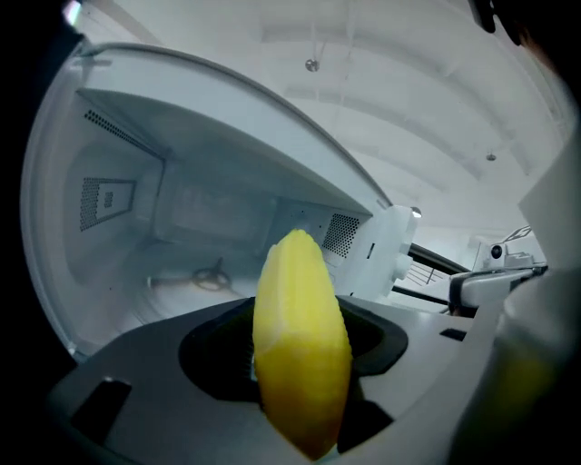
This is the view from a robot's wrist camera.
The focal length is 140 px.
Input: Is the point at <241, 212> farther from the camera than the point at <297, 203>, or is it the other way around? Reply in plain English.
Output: The point at <241, 212> is more distant.
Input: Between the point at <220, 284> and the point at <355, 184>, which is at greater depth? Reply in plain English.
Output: That's the point at <220, 284>.
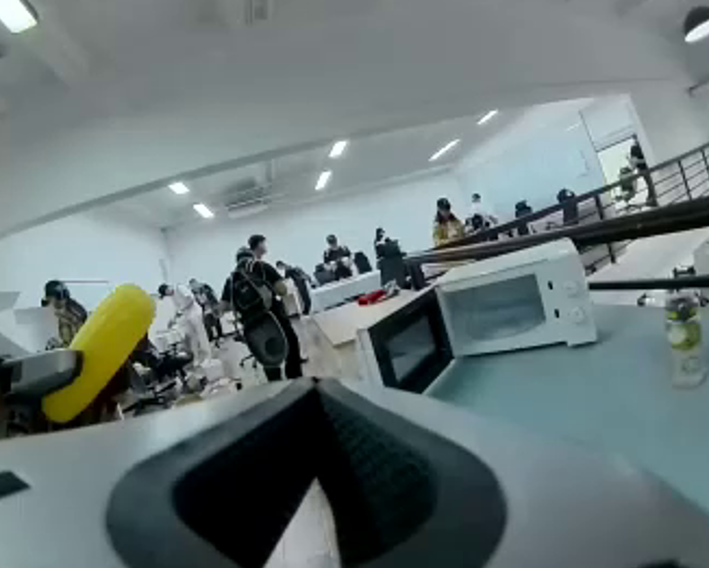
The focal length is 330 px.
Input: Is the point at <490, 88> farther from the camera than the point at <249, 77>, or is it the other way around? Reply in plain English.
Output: The point at <490, 88> is more distant.
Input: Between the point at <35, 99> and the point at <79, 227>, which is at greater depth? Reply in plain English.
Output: That's the point at <79, 227>.
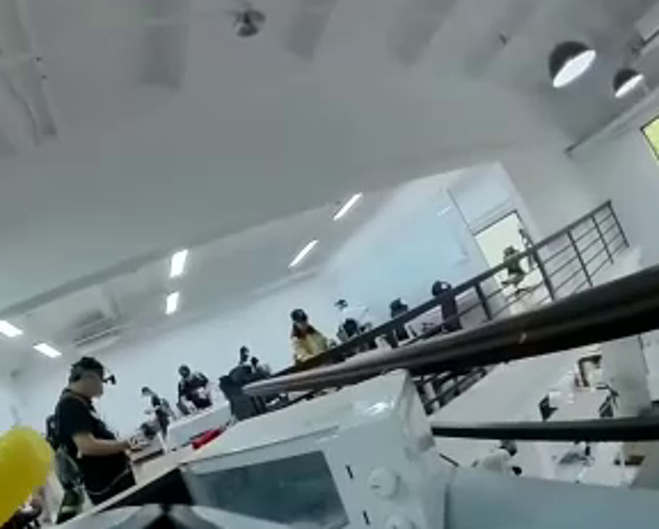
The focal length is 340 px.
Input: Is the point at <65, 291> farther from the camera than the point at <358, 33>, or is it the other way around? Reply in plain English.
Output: The point at <358, 33> is more distant.
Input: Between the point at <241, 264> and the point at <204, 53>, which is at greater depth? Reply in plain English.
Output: That's the point at <241, 264>.
